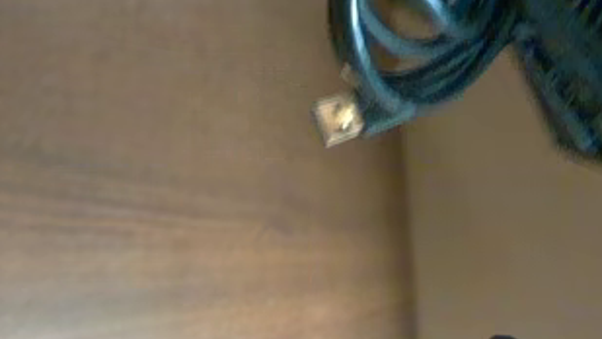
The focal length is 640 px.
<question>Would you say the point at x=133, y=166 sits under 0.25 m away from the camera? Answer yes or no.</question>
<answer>no</answer>
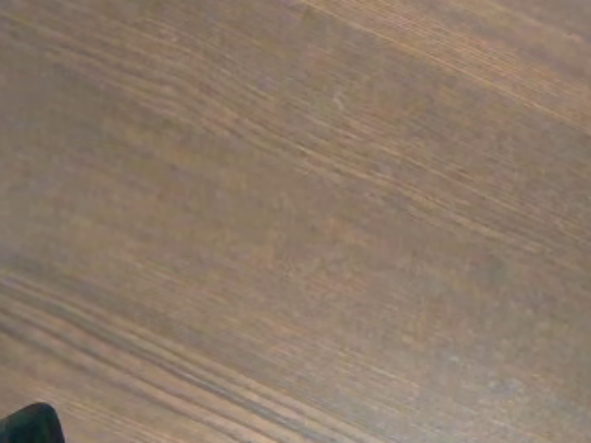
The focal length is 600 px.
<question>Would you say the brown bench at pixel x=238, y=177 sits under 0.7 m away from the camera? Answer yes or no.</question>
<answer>yes</answer>
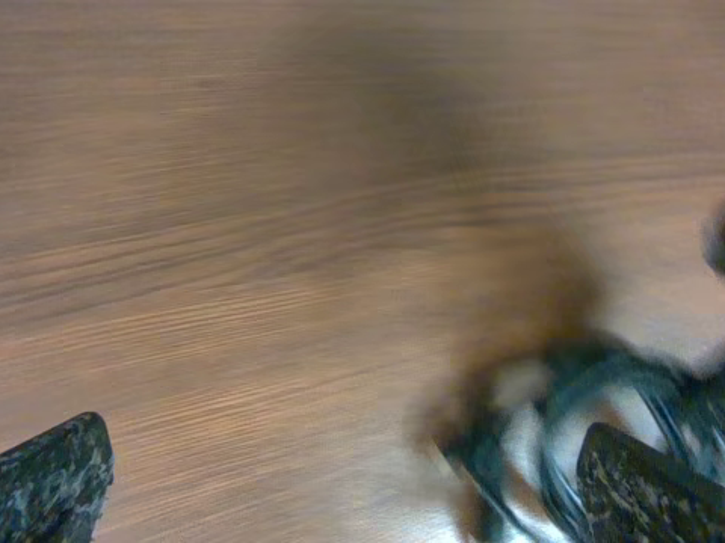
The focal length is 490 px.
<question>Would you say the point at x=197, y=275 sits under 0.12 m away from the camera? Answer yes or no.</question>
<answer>no</answer>
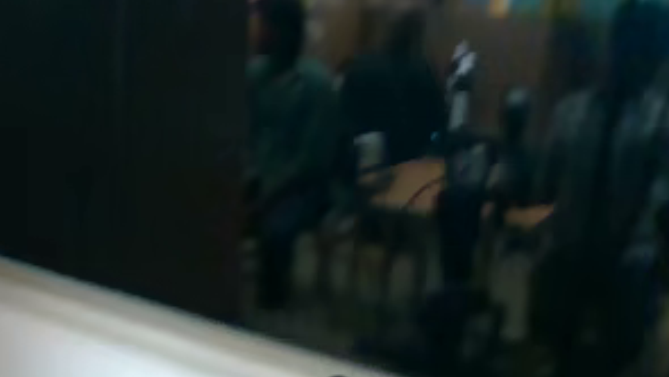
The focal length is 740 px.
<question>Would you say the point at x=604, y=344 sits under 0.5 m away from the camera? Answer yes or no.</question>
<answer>no</answer>
